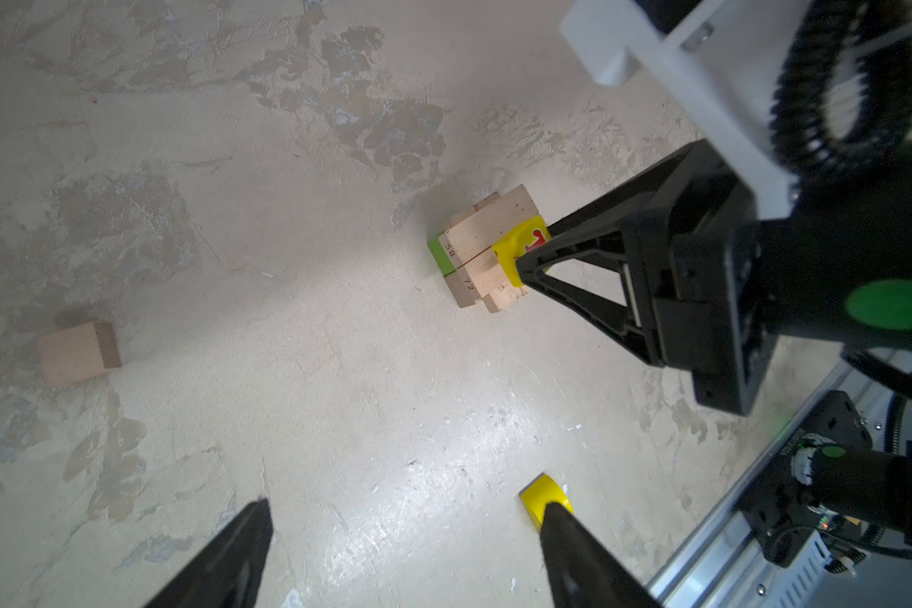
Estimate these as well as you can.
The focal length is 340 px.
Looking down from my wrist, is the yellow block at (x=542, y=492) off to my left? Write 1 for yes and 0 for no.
0
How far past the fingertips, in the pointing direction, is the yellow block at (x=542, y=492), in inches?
Around 4.6 inches to go.
